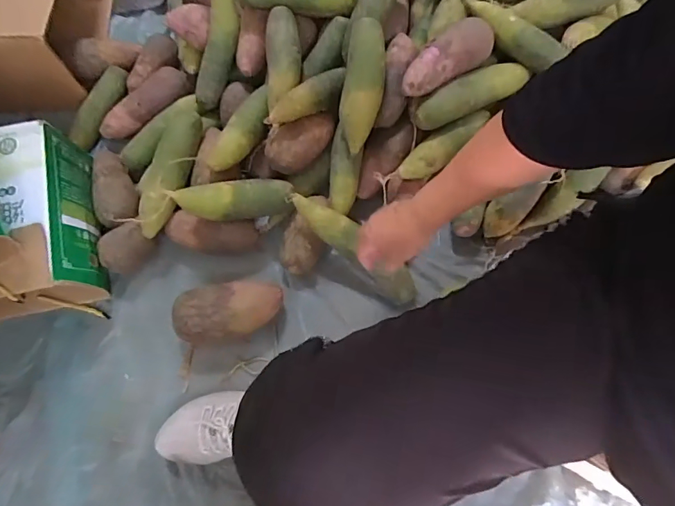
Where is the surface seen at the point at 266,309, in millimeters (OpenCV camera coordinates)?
(-106, 83, 642)

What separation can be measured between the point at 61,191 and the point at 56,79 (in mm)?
254

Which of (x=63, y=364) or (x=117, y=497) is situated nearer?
(x=117, y=497)

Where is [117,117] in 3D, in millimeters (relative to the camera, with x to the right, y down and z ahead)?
(-399, -245, 785)

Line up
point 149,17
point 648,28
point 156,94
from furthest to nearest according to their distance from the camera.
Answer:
point 149,17 → point 156,94 → point 648,28

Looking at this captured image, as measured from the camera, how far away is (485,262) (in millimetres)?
710

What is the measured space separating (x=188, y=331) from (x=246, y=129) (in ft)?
1.068

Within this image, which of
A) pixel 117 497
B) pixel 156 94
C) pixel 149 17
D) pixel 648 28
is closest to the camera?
pixel 648 28

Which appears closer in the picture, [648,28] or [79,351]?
[648,28]

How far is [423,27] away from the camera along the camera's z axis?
76.1cm

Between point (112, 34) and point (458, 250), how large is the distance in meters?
0.808

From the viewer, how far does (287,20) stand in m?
0.712

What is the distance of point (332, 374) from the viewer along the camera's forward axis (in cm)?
27.4

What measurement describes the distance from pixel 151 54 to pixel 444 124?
1.849 feet

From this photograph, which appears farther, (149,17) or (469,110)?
(149,17)

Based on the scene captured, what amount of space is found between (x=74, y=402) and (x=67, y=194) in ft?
1.049

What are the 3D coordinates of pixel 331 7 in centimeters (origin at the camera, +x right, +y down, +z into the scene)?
(-0.9, -41.4, 72.9)

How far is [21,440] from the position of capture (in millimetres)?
644

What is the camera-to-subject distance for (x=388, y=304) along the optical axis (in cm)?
70.8

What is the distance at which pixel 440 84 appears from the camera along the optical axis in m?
0.678

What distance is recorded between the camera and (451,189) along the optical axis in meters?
0.436

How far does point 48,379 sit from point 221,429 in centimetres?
32.4

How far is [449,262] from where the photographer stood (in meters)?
0.721
